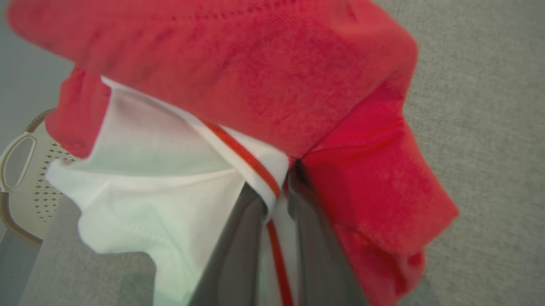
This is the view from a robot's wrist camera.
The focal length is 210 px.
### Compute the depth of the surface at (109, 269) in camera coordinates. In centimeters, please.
9.6 cm.

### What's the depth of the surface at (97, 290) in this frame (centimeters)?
9.4 cm.

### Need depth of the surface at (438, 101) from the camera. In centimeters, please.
9.1 cm.

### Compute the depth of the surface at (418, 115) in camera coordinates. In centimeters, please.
9.1 cm.

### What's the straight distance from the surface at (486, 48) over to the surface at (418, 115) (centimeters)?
5.3 cm.

